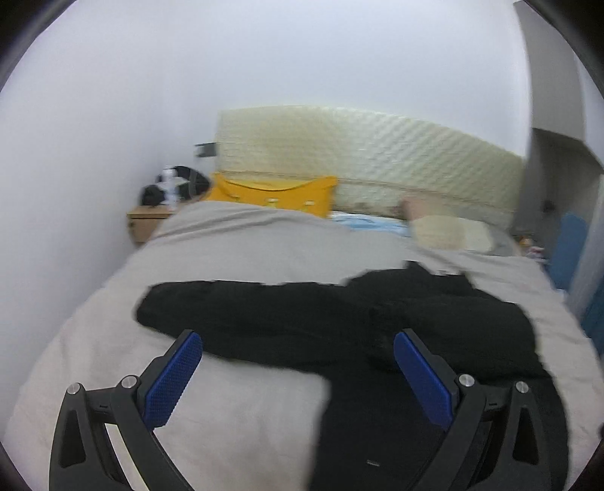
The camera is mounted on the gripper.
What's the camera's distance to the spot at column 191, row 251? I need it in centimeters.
69.7cm.

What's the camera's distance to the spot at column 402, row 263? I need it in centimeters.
64.6cm.

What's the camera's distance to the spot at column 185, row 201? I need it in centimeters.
107.8cm.

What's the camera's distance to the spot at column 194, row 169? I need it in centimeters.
126.1cm.

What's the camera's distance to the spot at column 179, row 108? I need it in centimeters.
106.0cm.

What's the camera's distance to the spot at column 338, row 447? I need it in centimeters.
23.4cm.

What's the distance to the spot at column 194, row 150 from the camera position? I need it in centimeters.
119.6cm.

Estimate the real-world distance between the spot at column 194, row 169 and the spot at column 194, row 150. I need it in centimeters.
12.5cm.

